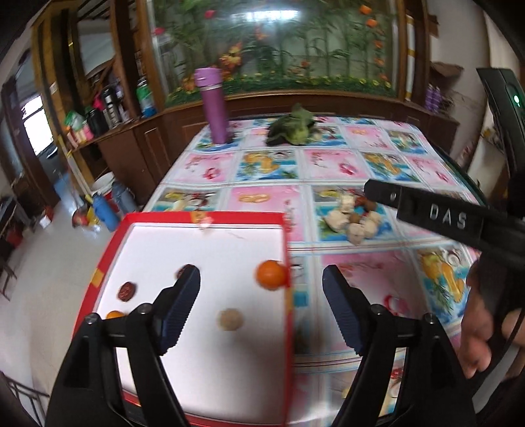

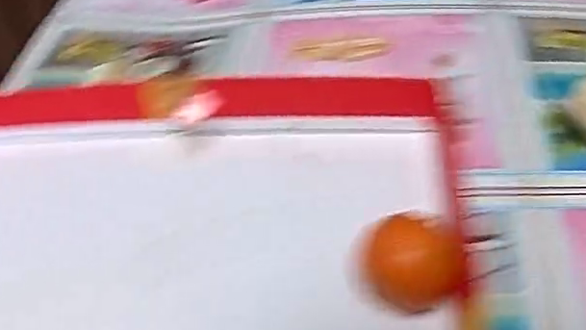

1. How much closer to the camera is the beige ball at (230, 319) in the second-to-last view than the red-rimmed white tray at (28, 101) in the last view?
8.1 cm.
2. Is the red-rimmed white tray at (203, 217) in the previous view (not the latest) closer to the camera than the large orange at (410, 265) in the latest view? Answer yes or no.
No.
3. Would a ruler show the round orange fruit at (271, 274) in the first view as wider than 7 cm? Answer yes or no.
No.
